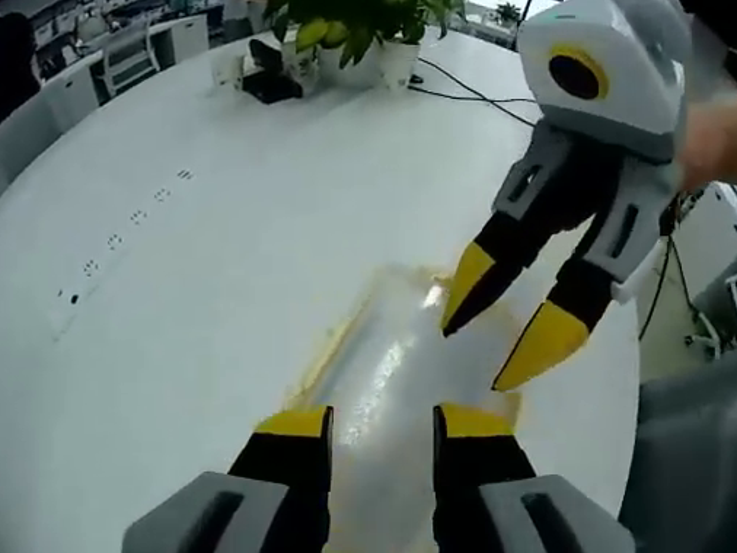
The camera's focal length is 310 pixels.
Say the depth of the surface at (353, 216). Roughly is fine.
about 0.31m
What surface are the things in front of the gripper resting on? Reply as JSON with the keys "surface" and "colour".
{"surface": "table", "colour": "white"}
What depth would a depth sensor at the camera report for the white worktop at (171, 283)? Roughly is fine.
about 0.25m
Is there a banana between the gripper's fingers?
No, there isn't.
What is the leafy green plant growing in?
A white pot.
